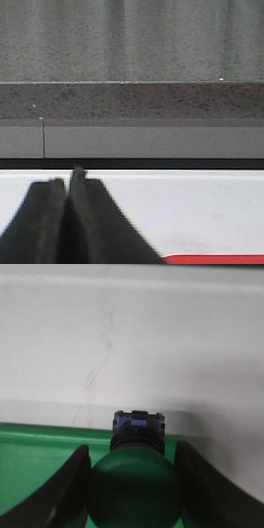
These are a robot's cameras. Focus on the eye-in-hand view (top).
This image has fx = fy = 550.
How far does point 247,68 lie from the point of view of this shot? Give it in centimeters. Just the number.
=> 58.5
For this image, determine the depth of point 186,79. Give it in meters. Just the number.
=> 0.552
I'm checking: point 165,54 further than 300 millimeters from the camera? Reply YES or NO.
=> YES
